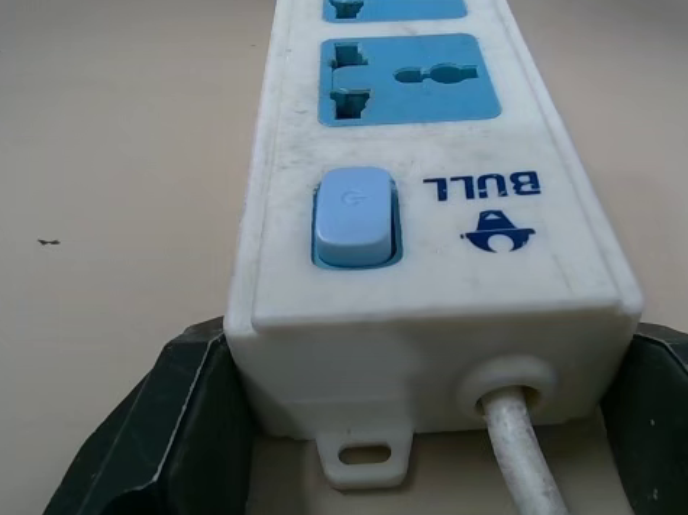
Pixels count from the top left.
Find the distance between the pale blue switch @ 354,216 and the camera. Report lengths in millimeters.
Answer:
78 mm.
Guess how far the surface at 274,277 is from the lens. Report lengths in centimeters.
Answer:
7.6 cm.
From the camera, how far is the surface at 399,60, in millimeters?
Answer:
109 mm.
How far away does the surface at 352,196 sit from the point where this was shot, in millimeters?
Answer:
81 mm.
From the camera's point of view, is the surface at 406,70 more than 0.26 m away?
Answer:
No.
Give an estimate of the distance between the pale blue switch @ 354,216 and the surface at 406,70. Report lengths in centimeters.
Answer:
4.3 cm.
